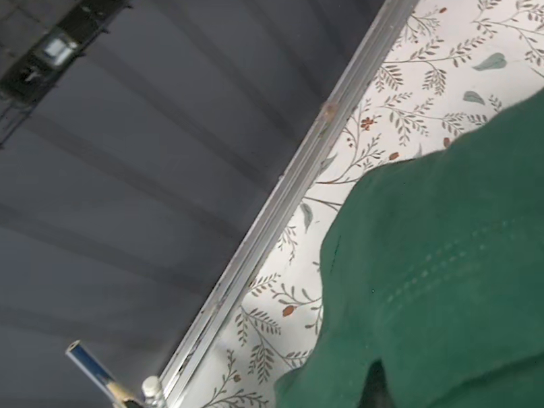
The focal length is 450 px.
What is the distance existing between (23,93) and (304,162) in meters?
0.343

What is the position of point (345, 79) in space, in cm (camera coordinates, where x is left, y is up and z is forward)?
(-8.6, 13.7, 52.5)

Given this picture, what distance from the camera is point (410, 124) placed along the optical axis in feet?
1.316

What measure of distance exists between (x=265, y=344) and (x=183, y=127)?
18.1cm

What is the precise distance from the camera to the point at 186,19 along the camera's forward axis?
38.0 cm

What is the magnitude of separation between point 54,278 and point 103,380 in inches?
5.67

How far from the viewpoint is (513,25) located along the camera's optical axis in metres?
0.376

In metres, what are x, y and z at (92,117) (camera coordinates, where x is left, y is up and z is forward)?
(0.121, 0.061, 0.367)

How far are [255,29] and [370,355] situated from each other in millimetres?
384

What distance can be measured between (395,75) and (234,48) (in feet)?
0.504

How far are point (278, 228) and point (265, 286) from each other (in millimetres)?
59

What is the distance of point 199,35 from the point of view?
392 mm

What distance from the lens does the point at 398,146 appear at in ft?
1.312

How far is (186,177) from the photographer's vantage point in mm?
440

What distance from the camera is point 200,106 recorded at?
1.378 ft

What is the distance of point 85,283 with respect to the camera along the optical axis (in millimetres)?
419

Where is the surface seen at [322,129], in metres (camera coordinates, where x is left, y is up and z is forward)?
(-0.058, 0.080, 0.519)

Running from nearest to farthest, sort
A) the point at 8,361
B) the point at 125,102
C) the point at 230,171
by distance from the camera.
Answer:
the point at 125,102, the point at 8,361, the point at 230,171

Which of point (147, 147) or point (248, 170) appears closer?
point (147, 147)

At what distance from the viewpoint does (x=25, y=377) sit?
1.373 ft

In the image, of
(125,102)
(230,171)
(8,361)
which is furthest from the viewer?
(230,171)

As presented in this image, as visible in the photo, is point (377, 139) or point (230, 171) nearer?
point (377, 139)
